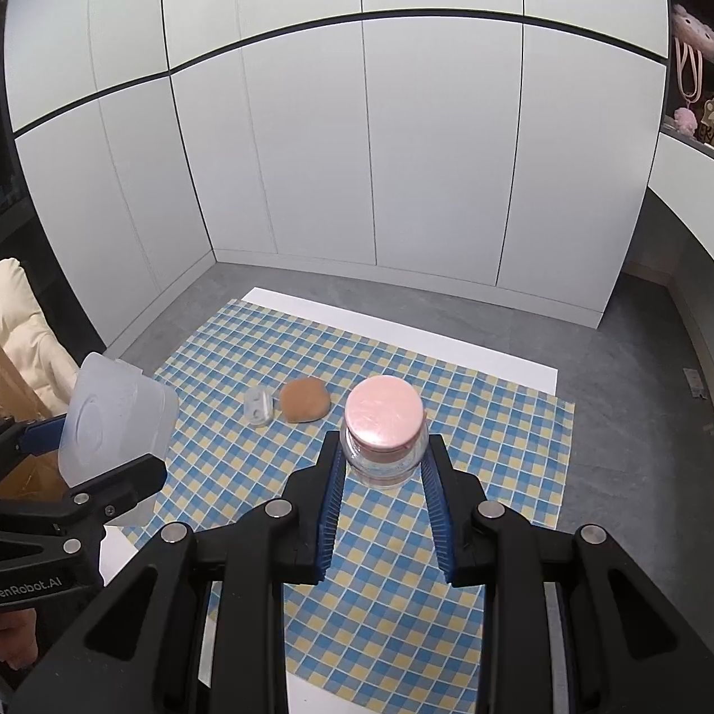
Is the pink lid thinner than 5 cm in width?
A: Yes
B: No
A
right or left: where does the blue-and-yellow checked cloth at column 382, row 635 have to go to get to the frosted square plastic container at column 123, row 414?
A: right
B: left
B
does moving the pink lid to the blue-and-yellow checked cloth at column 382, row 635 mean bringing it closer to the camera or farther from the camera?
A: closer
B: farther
B
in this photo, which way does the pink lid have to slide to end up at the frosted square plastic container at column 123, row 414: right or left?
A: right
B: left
B
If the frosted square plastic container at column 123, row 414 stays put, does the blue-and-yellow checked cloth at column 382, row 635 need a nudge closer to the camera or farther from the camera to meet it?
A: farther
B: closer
B
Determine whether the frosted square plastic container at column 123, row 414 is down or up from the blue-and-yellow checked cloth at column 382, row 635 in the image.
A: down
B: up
B
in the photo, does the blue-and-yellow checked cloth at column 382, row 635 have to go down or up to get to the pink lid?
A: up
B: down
A
